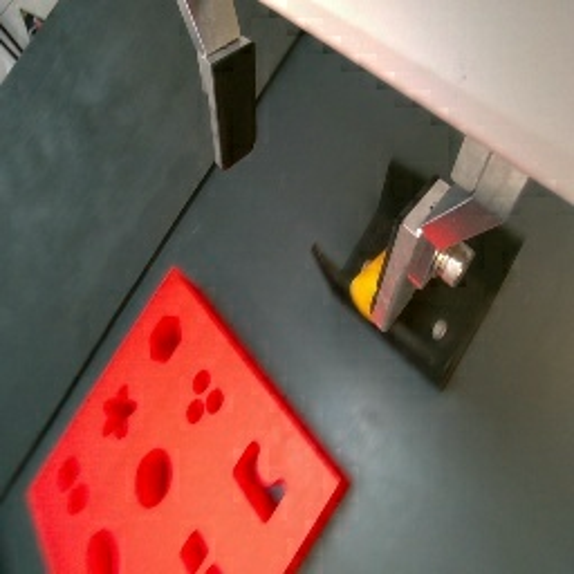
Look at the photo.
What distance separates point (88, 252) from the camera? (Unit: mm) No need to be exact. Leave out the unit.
419
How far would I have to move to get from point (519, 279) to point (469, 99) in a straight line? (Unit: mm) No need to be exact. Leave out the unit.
282
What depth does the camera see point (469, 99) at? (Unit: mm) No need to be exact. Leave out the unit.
63
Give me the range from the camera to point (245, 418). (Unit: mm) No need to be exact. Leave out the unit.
292
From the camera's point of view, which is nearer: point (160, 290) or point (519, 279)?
point (519, 279)
